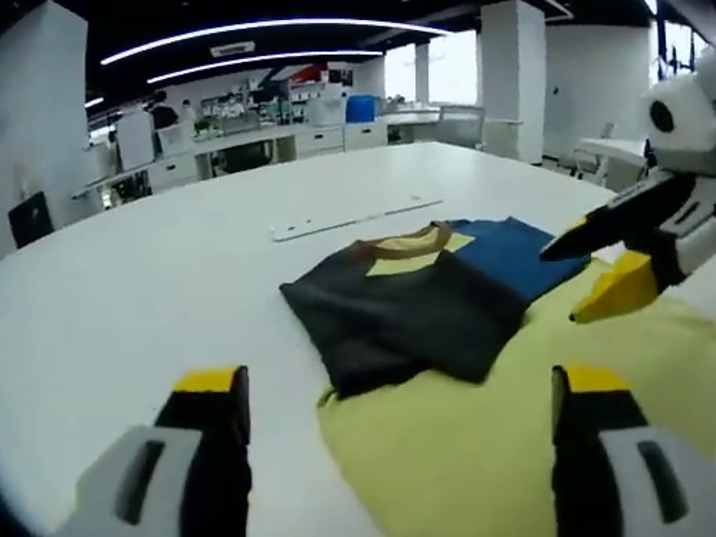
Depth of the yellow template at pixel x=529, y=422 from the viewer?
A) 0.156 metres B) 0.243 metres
A
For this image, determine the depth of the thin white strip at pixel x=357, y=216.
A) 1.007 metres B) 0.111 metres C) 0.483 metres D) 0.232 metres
C
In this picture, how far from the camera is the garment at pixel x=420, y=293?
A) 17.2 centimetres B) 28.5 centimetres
B
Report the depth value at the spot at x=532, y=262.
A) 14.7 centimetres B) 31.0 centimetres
B
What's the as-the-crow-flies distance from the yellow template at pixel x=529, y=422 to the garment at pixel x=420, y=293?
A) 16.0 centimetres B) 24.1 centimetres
A
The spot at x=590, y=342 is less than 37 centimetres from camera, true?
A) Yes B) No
A
